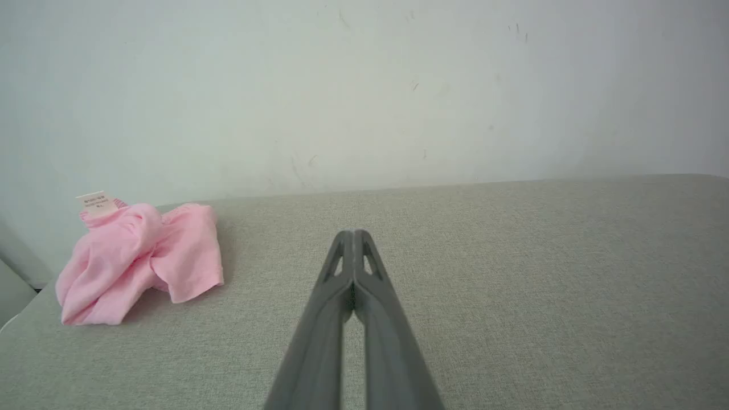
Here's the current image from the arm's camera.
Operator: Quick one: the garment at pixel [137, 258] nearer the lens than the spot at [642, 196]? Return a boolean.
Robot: True
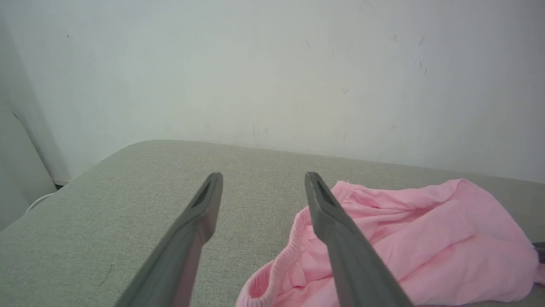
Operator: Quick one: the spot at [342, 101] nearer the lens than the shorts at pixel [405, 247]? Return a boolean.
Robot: False
